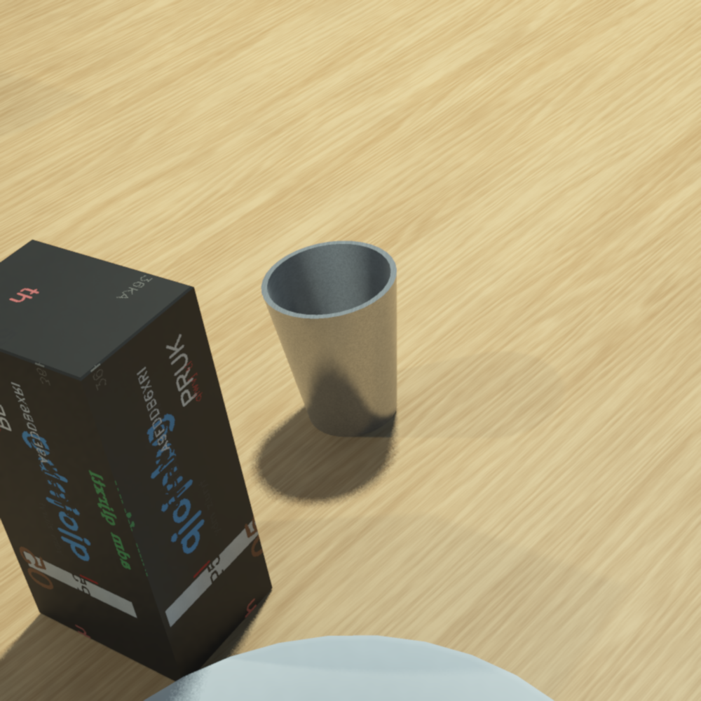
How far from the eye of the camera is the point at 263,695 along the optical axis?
55.3 cm

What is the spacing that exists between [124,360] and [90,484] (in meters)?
0.058

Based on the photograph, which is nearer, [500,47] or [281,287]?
[281,287]

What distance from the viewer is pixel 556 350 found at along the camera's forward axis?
0.732 m

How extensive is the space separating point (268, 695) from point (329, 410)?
0.177 meters

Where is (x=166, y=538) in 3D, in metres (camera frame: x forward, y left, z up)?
(0.544, 0.075, -0.077)

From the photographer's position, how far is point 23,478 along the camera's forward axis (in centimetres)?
55.4

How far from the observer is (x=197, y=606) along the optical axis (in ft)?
1.882

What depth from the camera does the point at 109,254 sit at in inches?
34.82

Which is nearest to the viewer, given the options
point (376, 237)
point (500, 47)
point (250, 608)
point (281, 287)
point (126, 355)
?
point (126, 355)

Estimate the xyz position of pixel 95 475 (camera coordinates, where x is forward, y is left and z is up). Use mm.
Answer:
(515, 99, -48)

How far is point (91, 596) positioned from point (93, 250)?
36.0cm

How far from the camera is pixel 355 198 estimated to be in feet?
2.940

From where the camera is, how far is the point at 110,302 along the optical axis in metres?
0.517

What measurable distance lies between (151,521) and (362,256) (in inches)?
8.47

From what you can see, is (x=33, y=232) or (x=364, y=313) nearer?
(x=364, y=313)

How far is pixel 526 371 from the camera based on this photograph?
0.721 metres
